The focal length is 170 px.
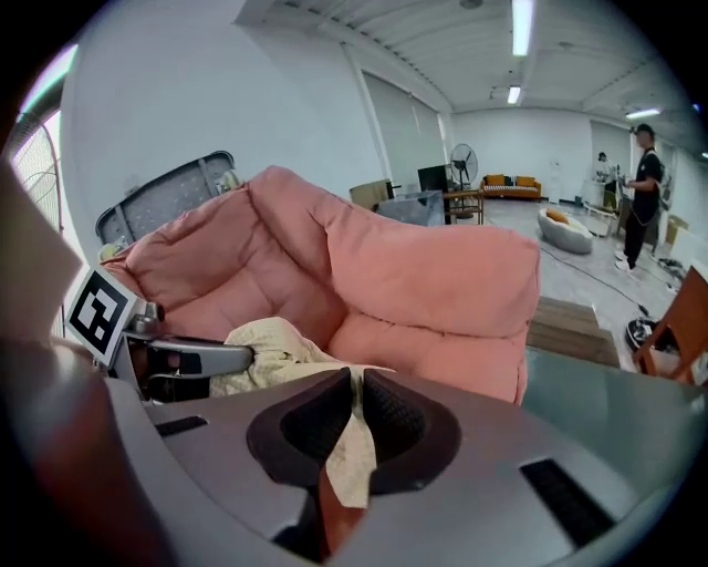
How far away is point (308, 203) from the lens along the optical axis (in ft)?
1.262

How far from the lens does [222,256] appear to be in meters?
0.342

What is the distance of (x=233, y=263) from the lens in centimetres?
36.3

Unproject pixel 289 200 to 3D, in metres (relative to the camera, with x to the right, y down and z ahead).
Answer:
(-0.175, -0.219, 0.393)

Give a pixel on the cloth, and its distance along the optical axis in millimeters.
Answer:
[271, 343], 162 millimeters

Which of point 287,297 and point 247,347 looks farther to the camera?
point 287,297

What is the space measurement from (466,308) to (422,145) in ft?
12.459

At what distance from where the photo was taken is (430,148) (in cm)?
289.4

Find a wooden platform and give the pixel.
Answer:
[569, 328]

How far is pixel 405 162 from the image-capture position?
87.95 inches

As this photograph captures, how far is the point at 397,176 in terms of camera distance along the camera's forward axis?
2150 mm

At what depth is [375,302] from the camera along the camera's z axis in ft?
1.071

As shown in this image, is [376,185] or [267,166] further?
[376,185]

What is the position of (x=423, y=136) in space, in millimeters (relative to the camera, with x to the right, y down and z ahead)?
(1346, -2981, 2571)

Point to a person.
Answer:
(642, 187)

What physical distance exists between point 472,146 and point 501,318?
19.887 ft

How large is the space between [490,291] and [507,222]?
3767 millimetres

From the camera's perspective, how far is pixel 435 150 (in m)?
3.069

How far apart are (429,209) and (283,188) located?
125.5 centimetres

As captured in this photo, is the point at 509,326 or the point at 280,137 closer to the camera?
the point at 509,326
